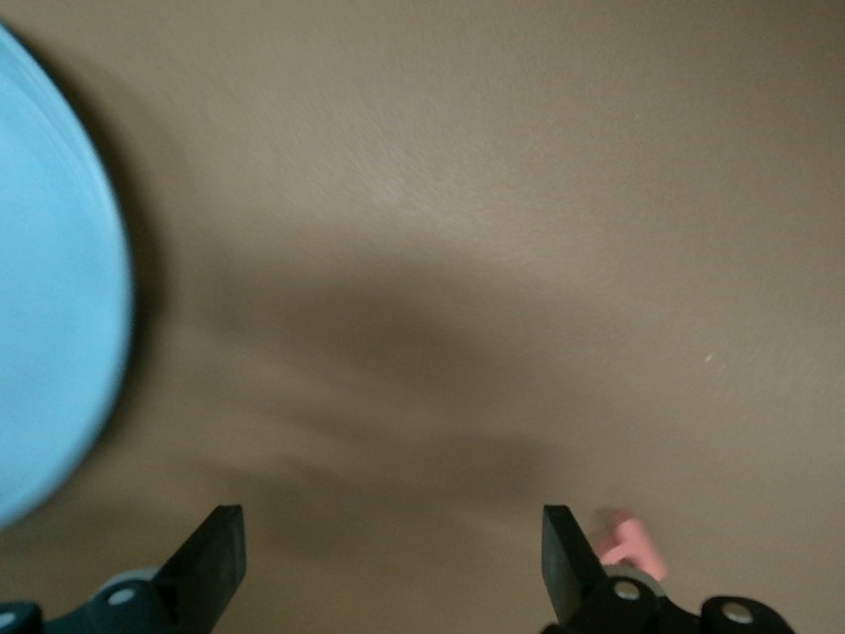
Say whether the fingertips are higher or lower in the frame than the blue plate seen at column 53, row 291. Lower
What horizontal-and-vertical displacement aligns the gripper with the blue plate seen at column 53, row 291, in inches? Left by 4.8 inches and up by 2.8 inches
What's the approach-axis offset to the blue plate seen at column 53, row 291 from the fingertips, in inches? 0.9 inches
